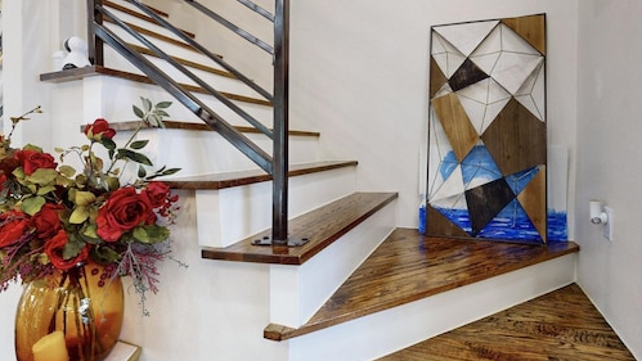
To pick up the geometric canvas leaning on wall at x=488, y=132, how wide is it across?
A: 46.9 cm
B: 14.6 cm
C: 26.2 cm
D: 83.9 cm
A

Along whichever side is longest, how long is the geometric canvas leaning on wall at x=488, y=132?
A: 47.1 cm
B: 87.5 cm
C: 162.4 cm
B

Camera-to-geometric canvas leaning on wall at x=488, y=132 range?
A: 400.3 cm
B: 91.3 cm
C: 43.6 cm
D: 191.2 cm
D

